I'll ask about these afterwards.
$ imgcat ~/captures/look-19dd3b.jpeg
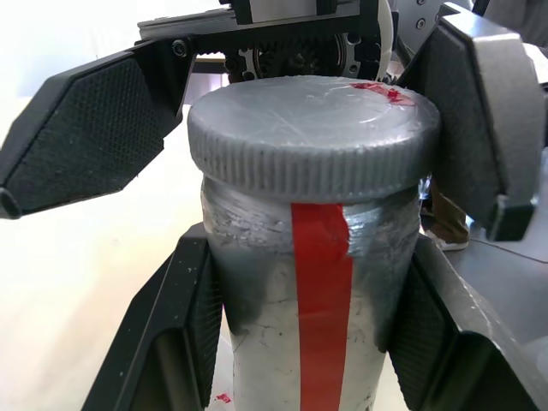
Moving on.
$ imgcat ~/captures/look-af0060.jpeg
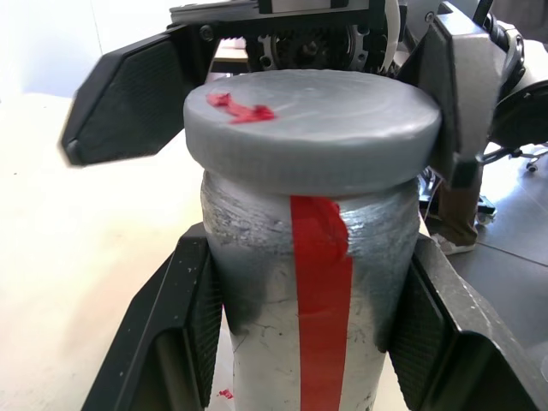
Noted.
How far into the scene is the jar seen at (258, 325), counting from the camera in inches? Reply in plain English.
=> 2.8 in or so.
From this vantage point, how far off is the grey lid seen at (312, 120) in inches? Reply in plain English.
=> Estimated at 2.3 in.
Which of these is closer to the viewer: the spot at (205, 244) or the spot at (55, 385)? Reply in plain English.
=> It's the spot at (205, 244).
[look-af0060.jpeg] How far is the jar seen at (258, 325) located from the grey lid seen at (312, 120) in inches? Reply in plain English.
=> My estimate is 1.7 in.
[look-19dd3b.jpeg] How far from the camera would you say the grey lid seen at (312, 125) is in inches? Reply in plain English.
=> 2.3 in.
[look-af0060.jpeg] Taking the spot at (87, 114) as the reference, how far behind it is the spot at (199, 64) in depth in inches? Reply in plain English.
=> The gap is 1.5 in.
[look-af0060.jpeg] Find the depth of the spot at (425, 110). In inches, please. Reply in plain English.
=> 2.5 in, roughly.
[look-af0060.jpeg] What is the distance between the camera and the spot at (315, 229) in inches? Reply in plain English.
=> I'd say 2.3 in.
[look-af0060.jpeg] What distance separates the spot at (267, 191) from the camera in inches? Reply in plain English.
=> 2.2 in or so.
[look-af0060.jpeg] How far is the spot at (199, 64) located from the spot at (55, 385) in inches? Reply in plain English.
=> It comes to 7.7 in.
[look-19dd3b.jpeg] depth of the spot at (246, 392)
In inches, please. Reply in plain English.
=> The camera is 3.4 in from the spot at (246, 392).
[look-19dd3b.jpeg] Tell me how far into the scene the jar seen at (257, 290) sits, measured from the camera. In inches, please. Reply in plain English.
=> Maybe 2.6 in.
